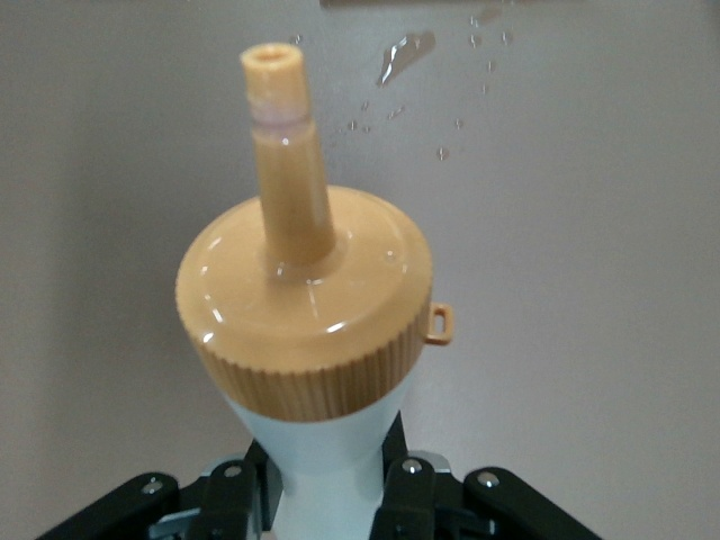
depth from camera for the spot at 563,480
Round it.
Around 30 cm.
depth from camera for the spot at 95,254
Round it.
Around 34 cm.
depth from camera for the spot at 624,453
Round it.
Around 30 cm.
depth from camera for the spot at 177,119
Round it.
Around 36 cm.
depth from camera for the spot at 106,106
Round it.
Around 36 cm.
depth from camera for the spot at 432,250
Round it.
Around 34 cm.
